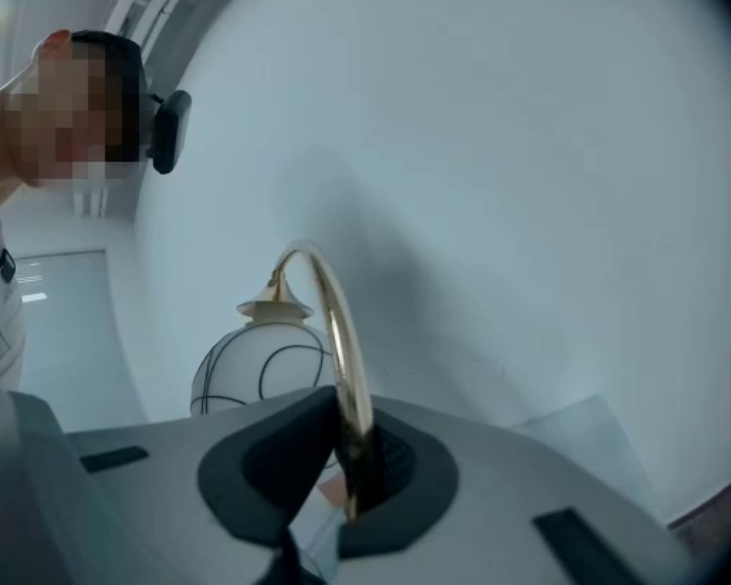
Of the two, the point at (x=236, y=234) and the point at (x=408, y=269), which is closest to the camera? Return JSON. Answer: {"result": "point at (x=408, y=269)"}
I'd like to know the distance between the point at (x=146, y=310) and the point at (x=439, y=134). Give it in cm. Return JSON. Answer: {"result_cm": 203.1}
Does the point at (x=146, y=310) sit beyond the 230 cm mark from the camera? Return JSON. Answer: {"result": false}
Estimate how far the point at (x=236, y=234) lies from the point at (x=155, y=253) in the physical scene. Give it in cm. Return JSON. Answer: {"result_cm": 97.4}
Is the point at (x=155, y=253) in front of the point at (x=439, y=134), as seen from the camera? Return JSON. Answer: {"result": false}
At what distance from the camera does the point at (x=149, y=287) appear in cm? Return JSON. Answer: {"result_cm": 104.4}
